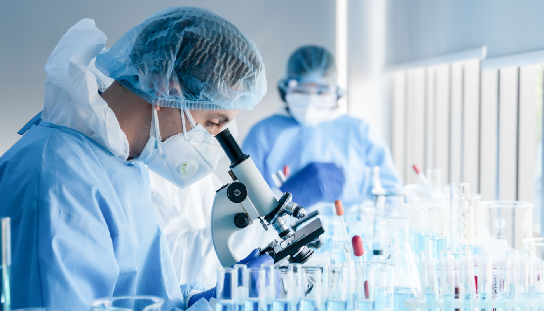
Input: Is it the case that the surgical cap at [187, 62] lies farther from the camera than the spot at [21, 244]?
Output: Yes.
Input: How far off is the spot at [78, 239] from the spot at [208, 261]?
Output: The straight-line distance between the spot at [208, 261] and the spot at [78, 239] is 551 millimetres.
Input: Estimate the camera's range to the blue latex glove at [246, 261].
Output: Seen from the camera, the blue latex glove at [246, 261] lies at a depth of 920 millimetres.
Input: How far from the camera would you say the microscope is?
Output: In camera coordinates, the microscope has a depth of 959 millimetres.
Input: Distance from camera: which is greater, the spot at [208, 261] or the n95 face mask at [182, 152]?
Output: Comparing the spot at [208, 261] with the n95 face mask at [182, 152], the object at greater depth is the spot at [208, 261].
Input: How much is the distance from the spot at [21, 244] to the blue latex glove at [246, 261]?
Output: The segment joining the spot at [21, 244] and the blue latex glove at [246, 261] has a length of 317 millimetres.
